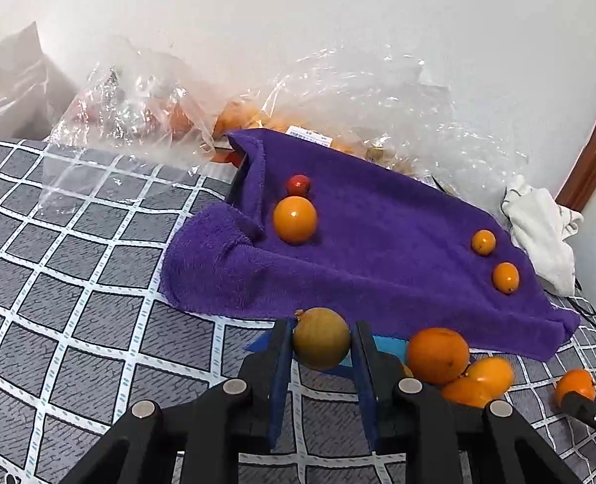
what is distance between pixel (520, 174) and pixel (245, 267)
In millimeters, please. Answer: 620 mm
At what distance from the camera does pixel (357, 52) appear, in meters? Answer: 0.352 m
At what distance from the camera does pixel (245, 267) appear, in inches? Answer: 6.1 in
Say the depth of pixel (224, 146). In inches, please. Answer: 13.9 in
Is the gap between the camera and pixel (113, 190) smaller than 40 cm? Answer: Yep
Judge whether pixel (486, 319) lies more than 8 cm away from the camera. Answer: Yep
